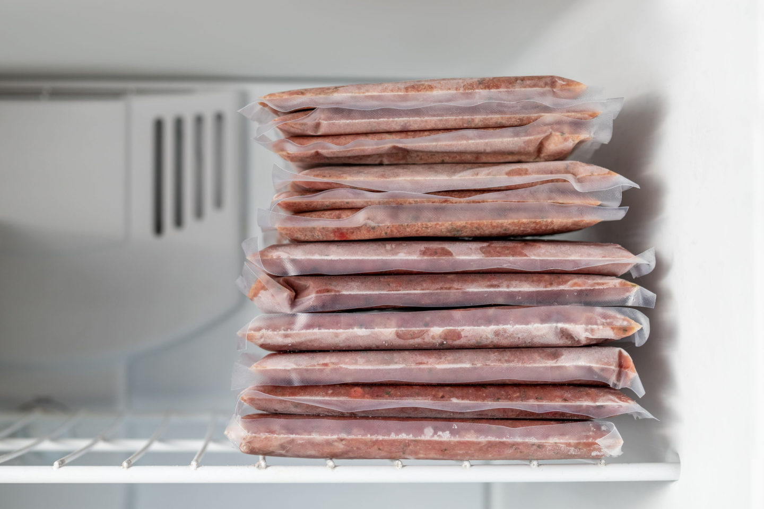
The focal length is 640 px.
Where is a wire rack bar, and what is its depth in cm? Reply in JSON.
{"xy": [89, 443], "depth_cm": 31.8}
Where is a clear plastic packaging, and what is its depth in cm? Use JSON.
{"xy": [435, 289], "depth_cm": 26.7}
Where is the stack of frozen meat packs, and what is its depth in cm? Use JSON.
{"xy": [437, 274], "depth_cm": 27.3}
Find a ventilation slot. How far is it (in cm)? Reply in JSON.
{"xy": [158, 176], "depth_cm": 42.1}
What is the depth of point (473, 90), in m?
0.270
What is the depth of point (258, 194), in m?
0.432
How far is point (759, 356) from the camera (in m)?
0.222
